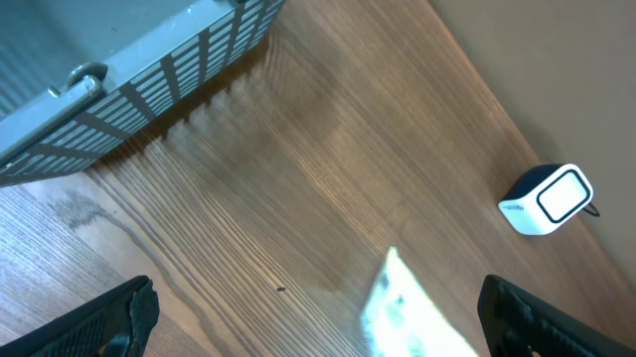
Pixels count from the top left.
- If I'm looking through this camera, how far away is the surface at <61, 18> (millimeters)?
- About 405 mm from the camera.
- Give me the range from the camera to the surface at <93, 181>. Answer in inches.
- The depth is 16.1 in.
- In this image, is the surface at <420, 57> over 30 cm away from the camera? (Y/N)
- Y
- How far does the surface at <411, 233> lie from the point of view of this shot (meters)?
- 0.544 m, roughly.
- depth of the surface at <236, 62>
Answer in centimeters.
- 46.8 cm or so.
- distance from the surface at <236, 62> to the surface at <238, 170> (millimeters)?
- I get 156 mm.
